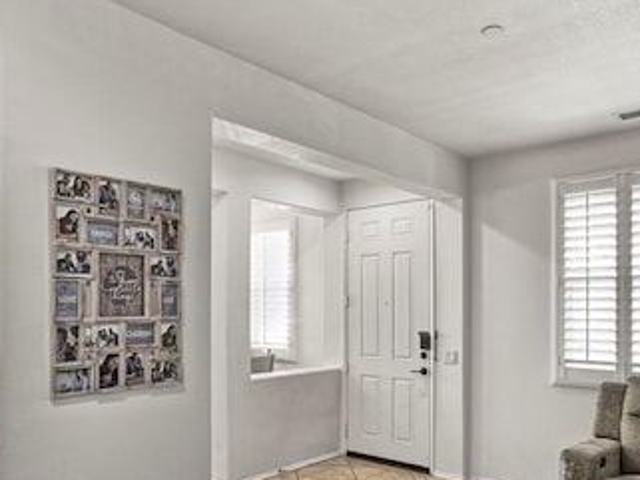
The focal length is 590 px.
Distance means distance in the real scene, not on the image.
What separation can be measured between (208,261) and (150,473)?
960mm

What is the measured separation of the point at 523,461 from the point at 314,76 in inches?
127

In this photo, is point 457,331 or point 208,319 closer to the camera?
point 208,319

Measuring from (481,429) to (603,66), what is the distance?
9.24 ft

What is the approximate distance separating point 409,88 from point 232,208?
1816 millimetres

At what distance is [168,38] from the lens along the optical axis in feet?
8.66

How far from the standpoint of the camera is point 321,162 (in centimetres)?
361

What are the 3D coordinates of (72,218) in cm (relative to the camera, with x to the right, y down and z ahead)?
(-93, -8, 221)

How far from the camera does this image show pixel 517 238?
4.61 meters

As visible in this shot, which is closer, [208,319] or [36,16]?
[36,16]

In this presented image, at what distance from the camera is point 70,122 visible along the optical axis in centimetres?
226

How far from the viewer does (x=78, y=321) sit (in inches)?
86.2

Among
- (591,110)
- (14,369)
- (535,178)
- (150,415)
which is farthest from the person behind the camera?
(535,178)

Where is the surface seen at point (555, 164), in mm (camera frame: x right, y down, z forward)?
(1740, -538, 4502)

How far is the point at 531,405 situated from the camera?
14.4 feet

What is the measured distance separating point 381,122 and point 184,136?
1670mm

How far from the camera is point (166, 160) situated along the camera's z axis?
8.43 feet

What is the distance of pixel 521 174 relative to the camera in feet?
15.3

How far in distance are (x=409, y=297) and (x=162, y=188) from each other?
121 inches

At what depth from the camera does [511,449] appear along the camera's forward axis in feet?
14.6

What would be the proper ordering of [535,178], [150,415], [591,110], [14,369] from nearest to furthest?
1. [14,369]
2. [150,415]
3. [591,110]
4. [535,178]

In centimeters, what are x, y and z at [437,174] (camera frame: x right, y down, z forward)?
(88, -47, 452)

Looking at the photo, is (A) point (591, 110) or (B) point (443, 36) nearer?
(B) point (443, 36)
